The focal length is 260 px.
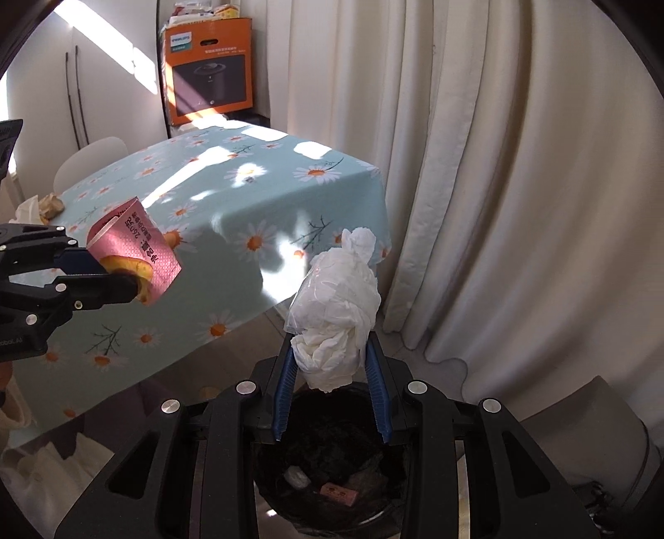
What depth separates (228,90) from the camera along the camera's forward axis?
933mm

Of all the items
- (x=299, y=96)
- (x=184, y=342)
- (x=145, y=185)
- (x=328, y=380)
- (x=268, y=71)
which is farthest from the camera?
(x=268, y=71)

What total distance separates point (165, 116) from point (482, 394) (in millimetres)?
1948

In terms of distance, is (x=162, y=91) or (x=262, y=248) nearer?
(x=262, y=248)

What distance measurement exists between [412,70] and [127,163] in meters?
0.731

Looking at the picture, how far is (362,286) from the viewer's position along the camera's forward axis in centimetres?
12.0

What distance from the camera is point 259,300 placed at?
346 millimetres

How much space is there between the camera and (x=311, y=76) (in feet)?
2.359

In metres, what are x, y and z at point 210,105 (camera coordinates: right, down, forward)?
(-0.556, -0.829, 0.931)

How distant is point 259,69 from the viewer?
3.155 feet

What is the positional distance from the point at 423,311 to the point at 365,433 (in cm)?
48.4

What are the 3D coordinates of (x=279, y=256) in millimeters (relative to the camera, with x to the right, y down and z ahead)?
(-60, -26, 324)

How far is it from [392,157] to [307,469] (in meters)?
0.757

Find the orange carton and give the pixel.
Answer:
[208,71]

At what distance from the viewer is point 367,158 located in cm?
76.6

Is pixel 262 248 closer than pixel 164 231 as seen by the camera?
No

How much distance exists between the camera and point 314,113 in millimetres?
823

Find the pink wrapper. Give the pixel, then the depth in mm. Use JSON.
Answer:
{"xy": [135, 251], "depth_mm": 111}

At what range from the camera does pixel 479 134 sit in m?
0.412
